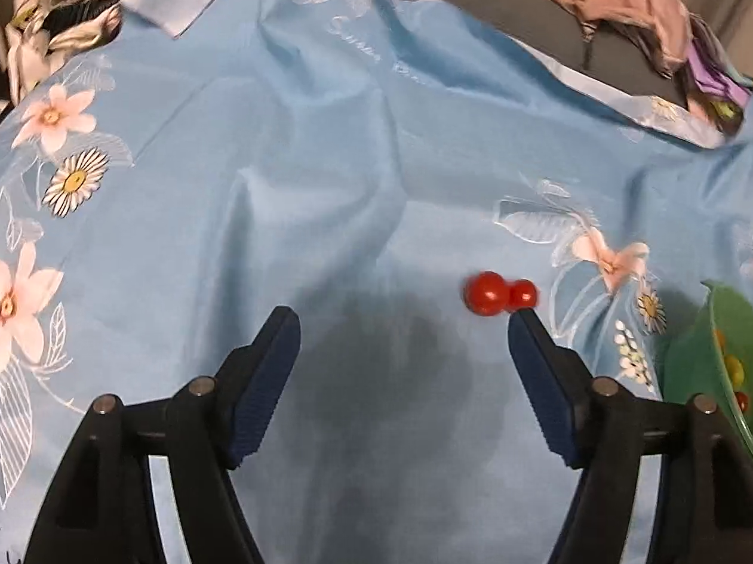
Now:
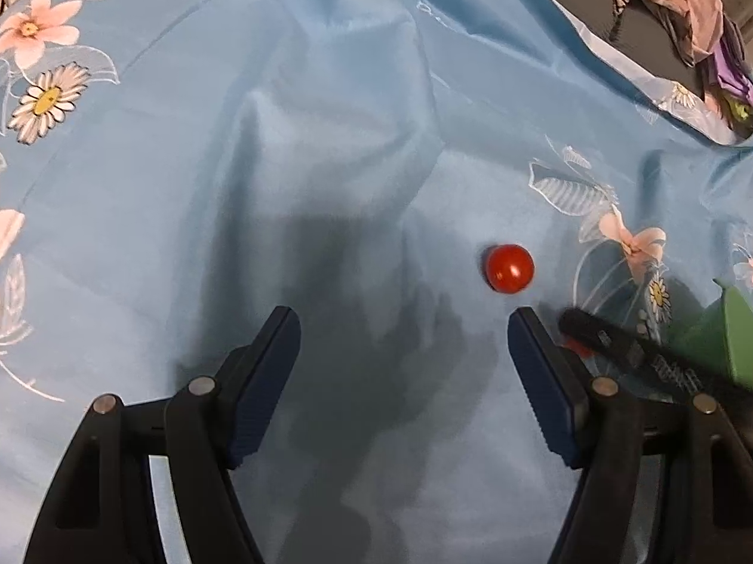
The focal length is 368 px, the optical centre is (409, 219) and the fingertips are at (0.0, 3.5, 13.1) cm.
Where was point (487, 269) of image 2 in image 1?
[463, 297]
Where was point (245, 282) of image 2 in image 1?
[247, 318]
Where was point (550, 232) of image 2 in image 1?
[521, 261]
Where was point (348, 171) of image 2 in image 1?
[326, 227]
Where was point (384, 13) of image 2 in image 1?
[354, 83]
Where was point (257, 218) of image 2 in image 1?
[253, 267]
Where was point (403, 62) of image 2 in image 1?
[370, 126]
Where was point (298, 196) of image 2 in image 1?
[286, 249]
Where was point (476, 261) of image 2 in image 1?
[451, 293]
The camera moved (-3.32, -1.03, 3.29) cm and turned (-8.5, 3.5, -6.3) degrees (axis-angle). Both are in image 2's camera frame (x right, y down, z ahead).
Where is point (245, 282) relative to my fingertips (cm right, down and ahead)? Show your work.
Match in image 1: (247, 318)
Lens distortion: too large to triangulate
Depth ≈ 14.8 cm
Right of the camera ≈ -7.2 cm
Down from the camera ≈ 2.7 cm
From the fingertips = (right, down, depth) - fingertips = (-7.2, 2.7, 14.8) - (0.0, 3.5, 13.1) = (-7.2, -0.8, 1.7) cm
Between the fingers? no
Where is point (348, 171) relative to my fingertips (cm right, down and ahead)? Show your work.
Match in image 1: (326, 227)
Lens distortion: small
With the camera's turn undone = (326, 227) rotated by (8.5, -3.5, 6.3) degrees = (304, 161)
Shift in x = 304 - 348 = -44 px
Pixels from centre = 304 - 409 = -105 px
Depth = (focal length * move right - pixels from centre * move ahead) / shift = (368 * (-3.32) - (-105) * 3.29) / (-44) = (-1221.76 - (-345.45)) / (-44) = -876.31 / (-44) = 19.9 cm
Right of the camera = (x - centre x) * depth / focal length = (348 - 409) * 19.9 / 368 = -3.3 cm
Down from the camera = (y - centre y) * depth / focal length = (171 - 219) * 19.9 / 368 = -2.6 cm
From the fingertips = (right, down, depth) - fingertips = (-3.3, -2.6, 19.9) - (0.0, 3.5, 13.1) = (-3.3, -6.1, 6.8) cm
Between the fingers? no
